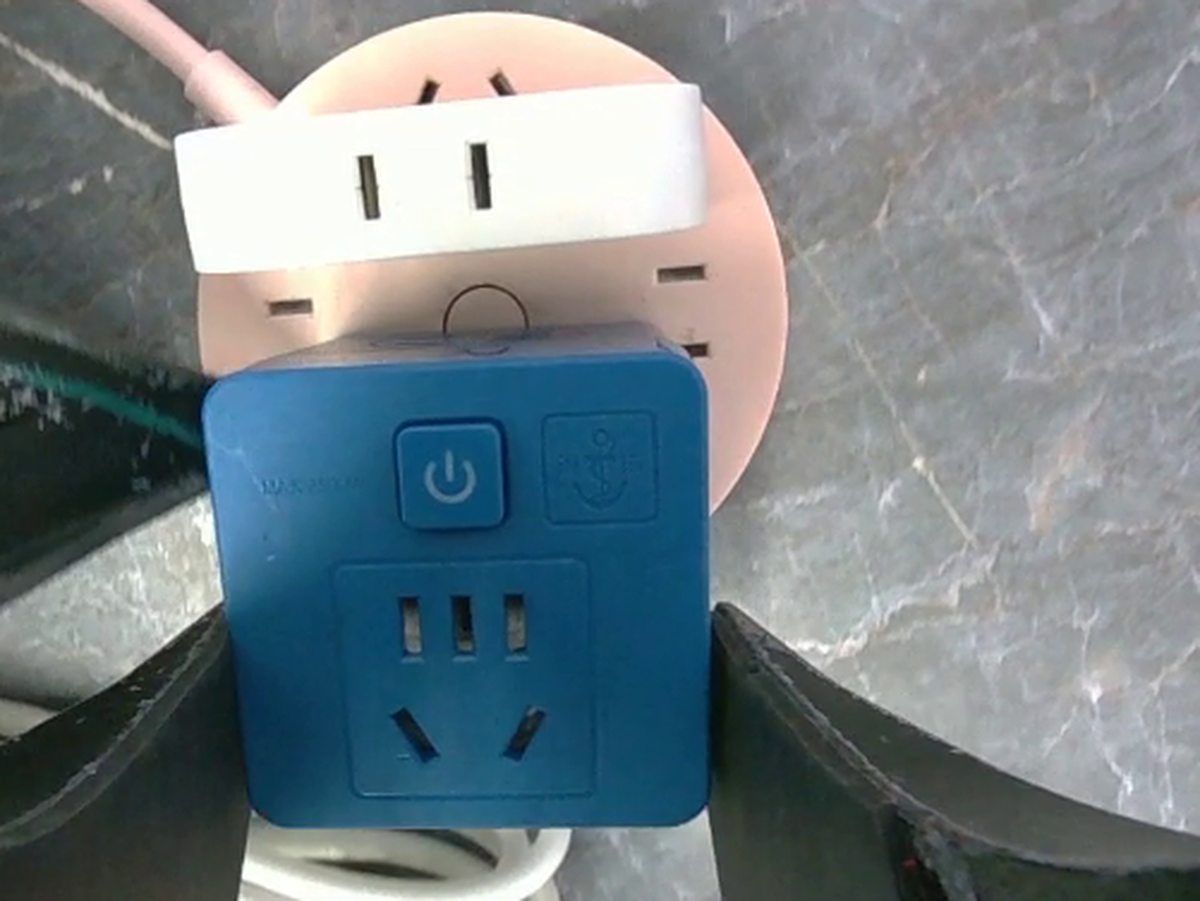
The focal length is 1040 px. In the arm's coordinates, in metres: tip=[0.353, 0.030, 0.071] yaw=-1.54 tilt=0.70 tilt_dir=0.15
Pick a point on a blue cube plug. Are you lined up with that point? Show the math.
Blue cube plug: at (458, 480)
Spot straight below the gripper: (482, 623)
Offset right in the image ≈ 0.000 m
Offset up in the image ≈ 0.025 m
Image right, in the arm's axes = (cos(yaw), sin(yaw)) = (cos(-1.54), sin(-1.54)) = (0.031, -1.000)
Image up, in the arm's axes = (-sin(yaw), cos(yaw)) = (1.000, 0.031)
Move = offset right * image right + offset up * image up = 0.000 * (0.031, -1.000) + 0.025 * (1.000, 0.031) = (0.025, 0.001) m
Goal = tip + move = (0.353, 0.030) + (0.025, 0.001) = (0.378, 0.031) m
Distance to move = sqrt(0.025^2 + 0.001^2) = 0.025 m
Lined up (within 0.02 m)? 0.025 >= 0.02, so no
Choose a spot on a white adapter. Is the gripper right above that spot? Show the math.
White adapter: at (537, 168)
Spot straight below the gripper: (482, 623)
Offset right in the image ≈ 0.007 m
Offset up in the image ≈ 0.063 m
Image right, in the arm's axes = (cos(yaw), sin(yaw)) = (cos(-1.54), sin(-1.54)) = (0.031, -1.000)
Image up, in the arm's axes = (-sin(yaw), cos(yaw)) = (1.000, 0.031)
Move = offset right * image right + offset up * image up = 0.007 * (0.031, -1.000) + 0.063 * (1.000, 0.031) = (0.063, -0.005) m
Goal = tip + move = (0.353, 0.030) + (0.063, -0.005) = (0.416, 0.025) m
Distance to move = sqrt(0.063^2 + (-0.005)^2) = 0.063 m
Lined up (within 0.02 m)? 0.063 >= 0.02, so no
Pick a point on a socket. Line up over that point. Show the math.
Socket: at (691, 281)
Spot straight below the gripper: (482, 623)
Offset right in the image ≈ 0.031 m
Offset up in the image ≈ 0.049 m
Image right, in the arm's axes = (cos(yaw), sin(yaw)) = (cos(-1.54), sin(-1.54)) = (0.031, -1.000)
Image up, in the arm's axes = (-sin(yaw), cos(yaw)) = (1.000, 0.031)
Move = offset right * image right + offset up * image up = 0.031 * (0.031, -1.000) + 0.049 * (1.000, 0.031) = (0.050, -0.029) m
Goal = tip + move = (0.353, 0.030) + (0.050, -0.029) = (0.403, 0.001) m
Distance to move = sqrt(0.050^2 + (-0.029)^2) = 0.058 m
Already lined up (within 0.02 m)? 0.058 >= 0.02, so no
